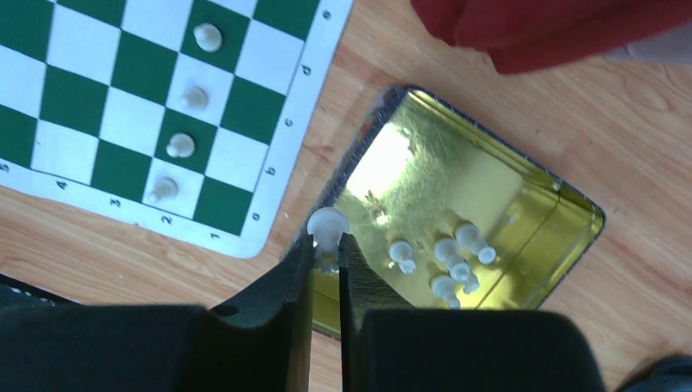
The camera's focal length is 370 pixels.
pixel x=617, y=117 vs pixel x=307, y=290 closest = pixel x=307, y=290
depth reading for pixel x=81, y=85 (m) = 0.238
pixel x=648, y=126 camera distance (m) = 0.284
